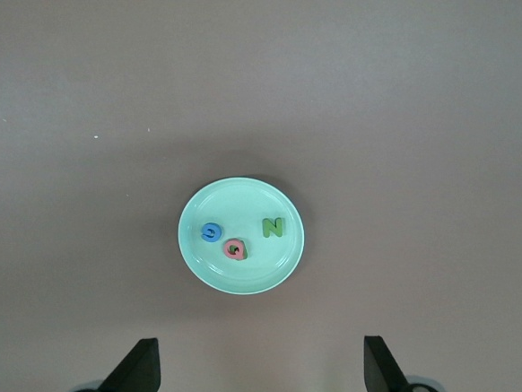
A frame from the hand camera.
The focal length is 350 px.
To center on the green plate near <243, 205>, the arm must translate left.
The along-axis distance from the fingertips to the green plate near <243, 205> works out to 39.6 centimeters.
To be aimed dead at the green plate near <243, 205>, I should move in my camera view up.
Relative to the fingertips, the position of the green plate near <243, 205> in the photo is higher.
